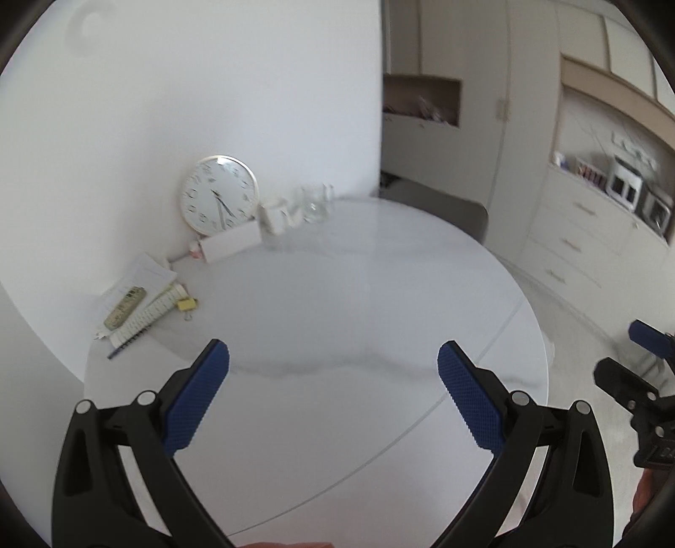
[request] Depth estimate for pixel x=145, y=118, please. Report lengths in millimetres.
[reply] 485 millimetres
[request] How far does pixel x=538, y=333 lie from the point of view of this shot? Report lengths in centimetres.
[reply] 48.9 centimetres
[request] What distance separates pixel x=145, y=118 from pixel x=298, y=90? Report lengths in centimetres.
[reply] 50.8 centimetres
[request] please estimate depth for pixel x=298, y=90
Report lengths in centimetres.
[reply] 72.2 centimetres
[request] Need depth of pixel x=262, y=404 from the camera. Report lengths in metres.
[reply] 0.418 metres
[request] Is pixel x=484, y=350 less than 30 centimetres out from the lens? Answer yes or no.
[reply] no
